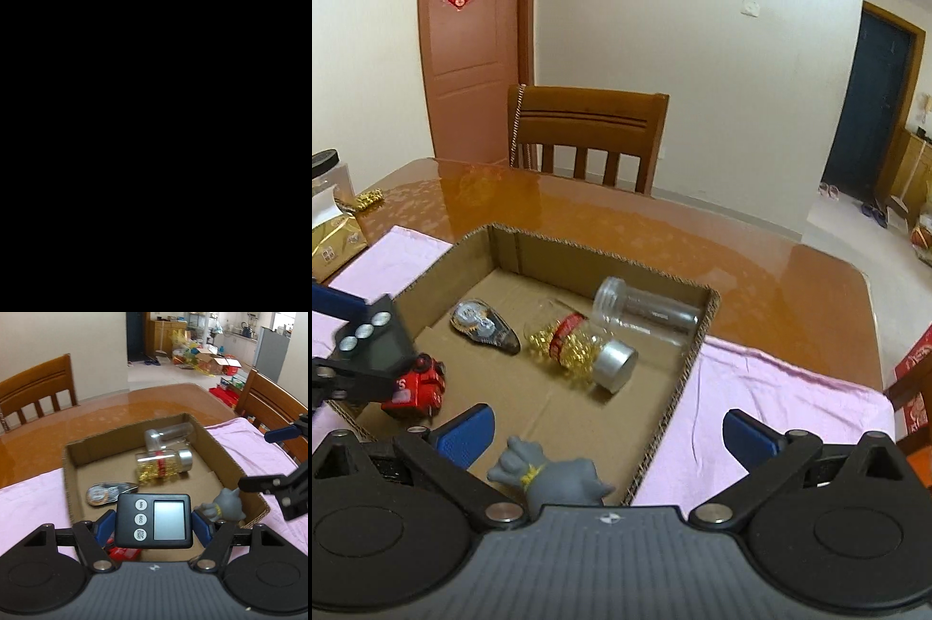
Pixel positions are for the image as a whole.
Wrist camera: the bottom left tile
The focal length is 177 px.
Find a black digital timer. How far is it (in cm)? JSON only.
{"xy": [153, 520], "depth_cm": 13.7}
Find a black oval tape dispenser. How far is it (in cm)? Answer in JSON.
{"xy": [109, 493], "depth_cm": 27.5}
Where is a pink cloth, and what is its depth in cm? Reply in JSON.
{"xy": [26, 502], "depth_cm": 27.8}
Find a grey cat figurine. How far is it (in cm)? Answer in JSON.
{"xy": [227, 506], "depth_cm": 23.5}
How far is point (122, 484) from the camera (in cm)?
28.7
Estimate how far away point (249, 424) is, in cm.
44.8
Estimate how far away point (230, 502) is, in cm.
23.8
